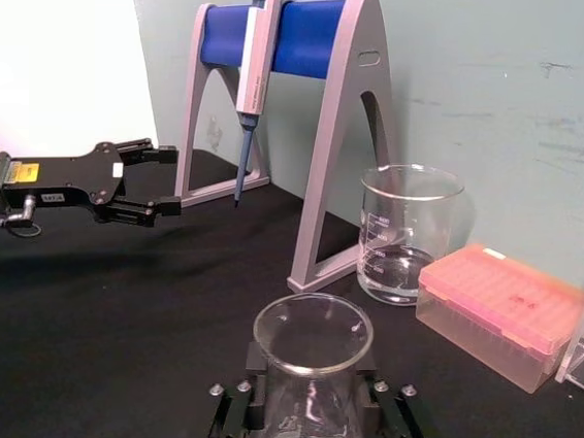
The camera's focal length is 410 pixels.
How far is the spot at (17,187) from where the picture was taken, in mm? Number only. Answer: 342
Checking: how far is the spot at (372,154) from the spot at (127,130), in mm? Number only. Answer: 779
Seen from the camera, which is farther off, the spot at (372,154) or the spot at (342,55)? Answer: spot at (372,154)
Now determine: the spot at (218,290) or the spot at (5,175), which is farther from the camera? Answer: spot at (218,290)
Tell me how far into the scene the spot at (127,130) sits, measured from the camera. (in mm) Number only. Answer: 1050
